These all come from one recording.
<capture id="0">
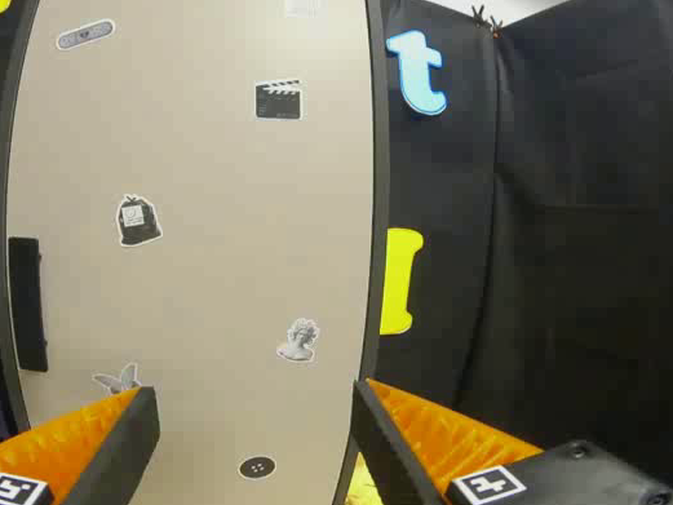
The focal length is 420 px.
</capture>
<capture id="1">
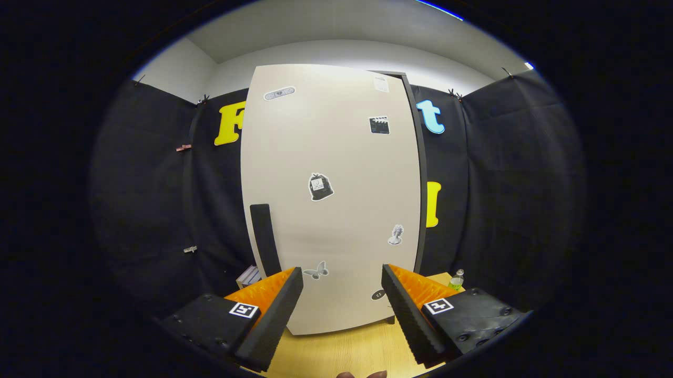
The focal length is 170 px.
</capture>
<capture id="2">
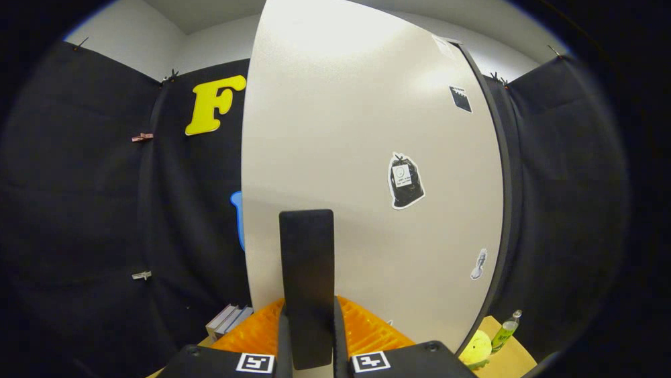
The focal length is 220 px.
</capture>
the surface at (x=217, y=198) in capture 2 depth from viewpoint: 0.75 meters
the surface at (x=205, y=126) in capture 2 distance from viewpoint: 0.78 meters
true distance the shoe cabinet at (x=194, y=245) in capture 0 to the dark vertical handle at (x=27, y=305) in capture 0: 0.19 meters
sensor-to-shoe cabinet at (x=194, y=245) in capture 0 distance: 0.41 meters
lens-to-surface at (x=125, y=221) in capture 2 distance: 0.59 meters
